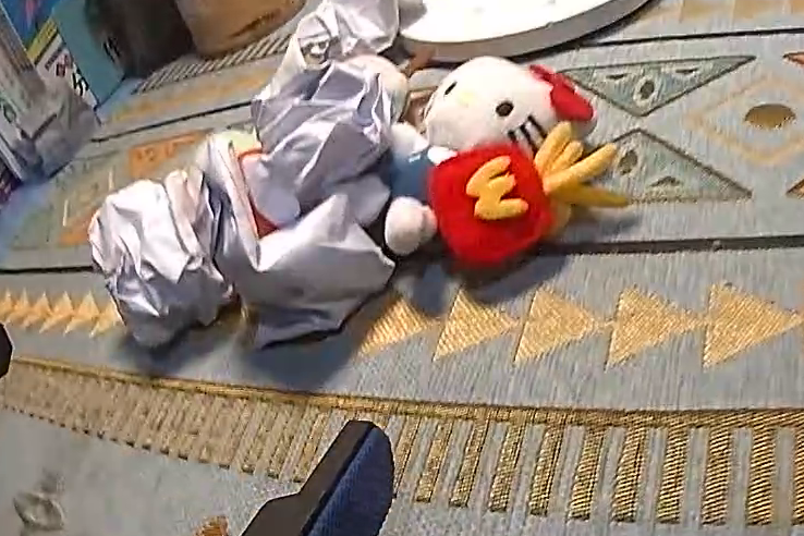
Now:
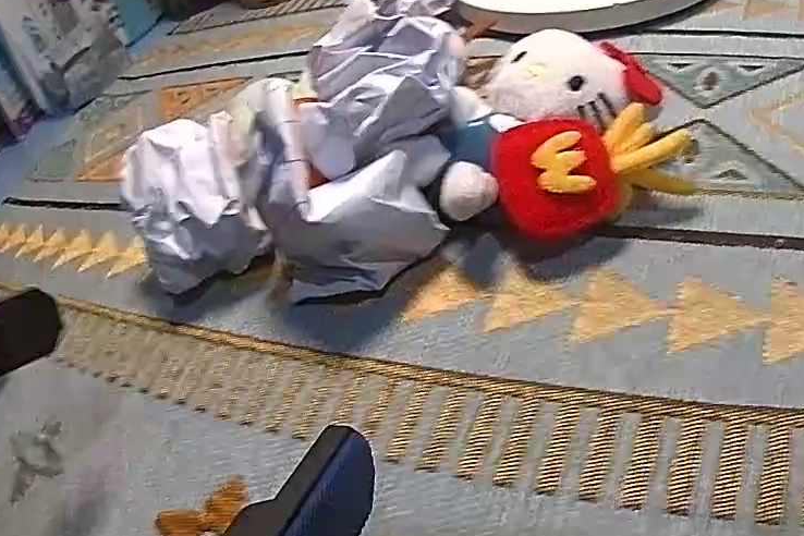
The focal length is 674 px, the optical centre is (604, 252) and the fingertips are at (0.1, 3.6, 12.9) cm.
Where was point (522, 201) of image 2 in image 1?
[460, 230]
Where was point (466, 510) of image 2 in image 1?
[427, 531]
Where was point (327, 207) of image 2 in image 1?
[275, 255]
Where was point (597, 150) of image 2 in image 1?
[528, 173]
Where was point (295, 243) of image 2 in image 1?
[253, 291]
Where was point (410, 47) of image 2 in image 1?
[342, 92]
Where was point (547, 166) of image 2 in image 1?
[480, 193]
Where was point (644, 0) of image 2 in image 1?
[581, 14]
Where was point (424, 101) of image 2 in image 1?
[359, 143]
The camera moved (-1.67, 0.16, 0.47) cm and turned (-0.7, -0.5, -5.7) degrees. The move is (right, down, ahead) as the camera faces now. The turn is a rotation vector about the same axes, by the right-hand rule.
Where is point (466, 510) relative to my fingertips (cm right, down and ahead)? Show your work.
Same point in image 1: (427, 531)
Lens distortion: too large to triangulate
Depth by eye ≈ 15.1 cm
Right of the camera ≈ -3.3 cm
Down from the camera ≈ 6.2 cm
From the fingertips = (right, down, depth) − fingertips = (-3.3, 6.2, 15.1) − (0.1, 3.6, 12.9) = (-3.4, 2.6, 2.2) cm
Between the fingers? no
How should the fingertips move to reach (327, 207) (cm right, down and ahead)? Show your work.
Same point in image 1: (275, 255)
Lens distortion: too large to triangulate
Depth by eye ≈ 17.2 cm
Right of the camera ≈ -7.5 cm
Down from the camera ≈ -1.2 cm
From the fingertips = (right, down, depth) − fingertips = (-7.5, -1.2, 17.2) − (0.1, 3.6, 12.9) = (-7.6, -4.8, 4.3) cm
Between the fingers? no
